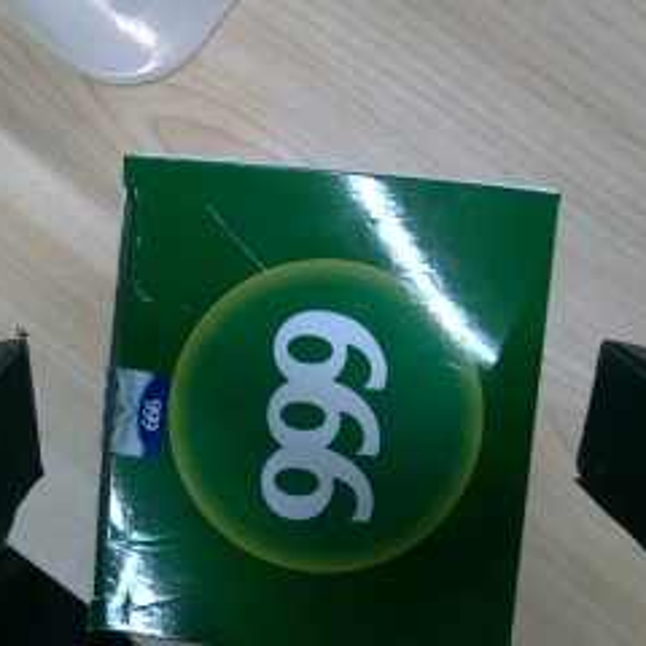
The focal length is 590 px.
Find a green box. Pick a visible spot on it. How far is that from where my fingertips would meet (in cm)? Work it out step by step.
Where the fingertips would meet: at (301, 357), depth ≈ 11.2 cm
Green box: at (332, 294), depth ≈ 9.9 cm
Forward = object depth - fingertip depth = 9.9 - 11.2 = -1.3 cm
Right of the fingertips ≈ 0.4 cm
Down from the fingertips ≈ -1.1 cm
Distance = sqrt(forward^2 + right^2 + down^2) = sqrt((-1.3)^2 + 0.4^2 + (-1.1)^2) = 1.7 cm
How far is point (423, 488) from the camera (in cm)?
10.0
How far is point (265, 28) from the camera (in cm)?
17.5
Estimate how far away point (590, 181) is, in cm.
17.2
